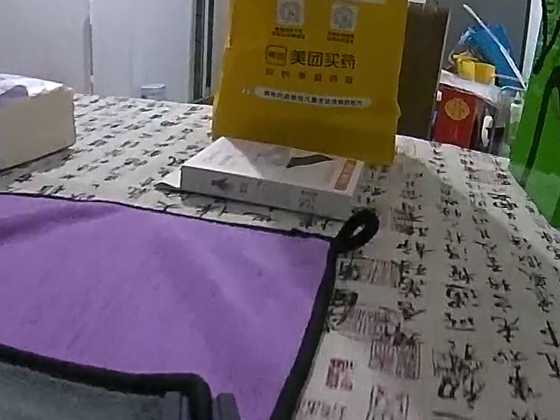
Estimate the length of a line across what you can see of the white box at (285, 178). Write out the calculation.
True size ≈ 13.4 cm
Edges: (188, 160), (356, 191)
Size in pixels = √((356 - 188)² + (191 - 160)²) = 171 px
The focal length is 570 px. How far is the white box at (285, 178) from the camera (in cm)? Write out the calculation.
Depth = focal length · true size / size in pixels = 570 · 13.4 / 171 = 44.7 cm
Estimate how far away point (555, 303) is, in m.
0.315
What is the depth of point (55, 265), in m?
0.326
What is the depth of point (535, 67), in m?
0.494
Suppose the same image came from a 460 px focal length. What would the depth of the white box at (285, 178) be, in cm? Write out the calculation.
Depth = focal length · true size / size in pixels = 460 · 13.4 / 171 = 36.0 cm
